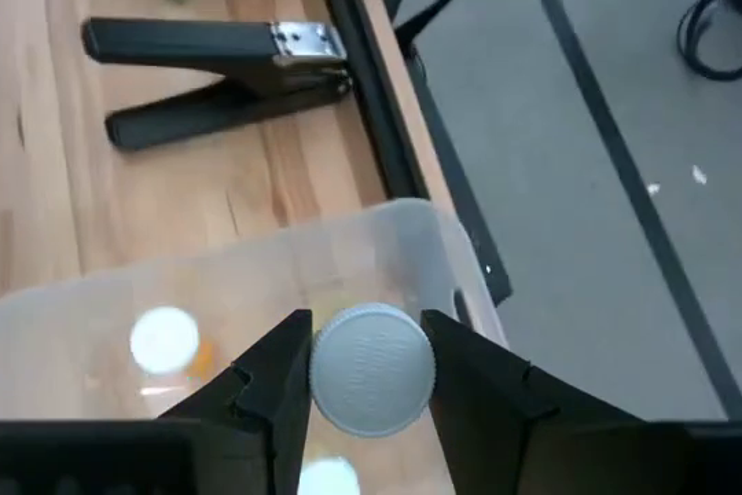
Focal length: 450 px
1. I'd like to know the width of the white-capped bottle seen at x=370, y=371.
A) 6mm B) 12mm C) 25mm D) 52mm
C) 25mm
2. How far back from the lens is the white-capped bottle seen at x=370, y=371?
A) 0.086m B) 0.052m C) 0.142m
A) 0.086m
